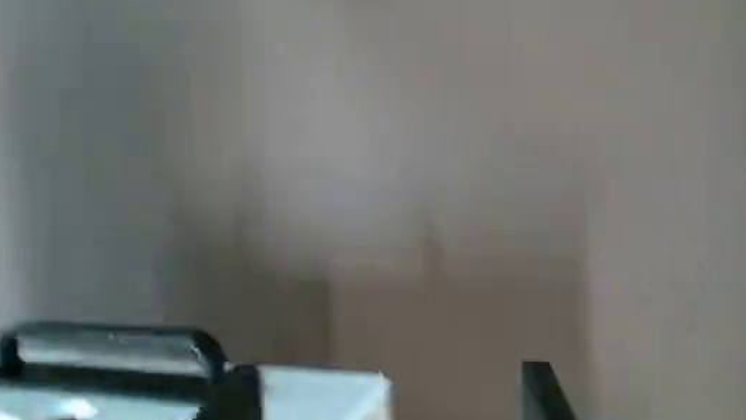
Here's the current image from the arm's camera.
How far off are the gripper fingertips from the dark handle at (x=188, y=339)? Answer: 0.198 m, roughly.
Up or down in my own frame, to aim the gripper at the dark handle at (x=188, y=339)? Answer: It's down.
